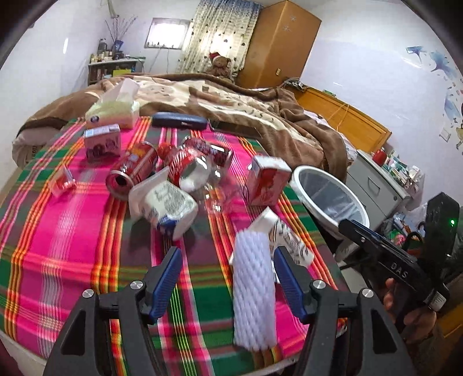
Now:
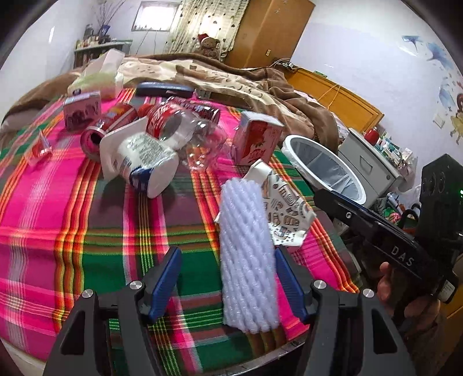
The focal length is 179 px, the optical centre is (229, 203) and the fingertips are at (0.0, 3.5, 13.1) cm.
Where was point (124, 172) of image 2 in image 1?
[152, 220]
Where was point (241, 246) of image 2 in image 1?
[249, 286]
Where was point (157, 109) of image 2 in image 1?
[176, 153]
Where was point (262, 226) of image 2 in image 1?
[267, 271]
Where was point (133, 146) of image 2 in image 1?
[159, 197]
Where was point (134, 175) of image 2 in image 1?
[162, 225]
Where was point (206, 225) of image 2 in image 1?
[222, 265]
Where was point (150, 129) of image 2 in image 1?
[171, 173]
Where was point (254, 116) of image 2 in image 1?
[265, 162]
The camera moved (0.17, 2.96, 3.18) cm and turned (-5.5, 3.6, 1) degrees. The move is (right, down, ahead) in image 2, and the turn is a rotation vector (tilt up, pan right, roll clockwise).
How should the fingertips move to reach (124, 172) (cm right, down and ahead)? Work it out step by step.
Same point in image 1: (152, 220)
Lens distortion: too large to triangulate
Depth ≈ 13.3 cm
Right of the camera ≈ -9.0 cm
Down from the camera ≈ -2.7 cm
From the fingertips = (right, down, depth) - fingertips = (-9.0, -2.7, 13.3) - (0.0, 3.5, 13.1) = (-9.0, -6.2, 0.2) cm
Between the fingers? no
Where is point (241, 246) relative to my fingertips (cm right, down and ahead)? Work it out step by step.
Same point in image 1: (249, 286)
Lens distortion: too large to triangulate
Depth ≈ 11.5 cm
Right of the camera = (x - centre x) × depth / focal length = (241 - 229) × 11.5 / 179 = 0.8 cm
Down from the camera = (y - centre y) × depth / focal length = (246 - 203) × 11.5 / 179 = 2.8 cm
From the fingertips = (right, down, depth) - fingertips = (0.8, 2.8, 11.5) - (0.0, 3.5, 13.1) = (0.8, -0.7, -1.6) cm
Between the fingers? maybe
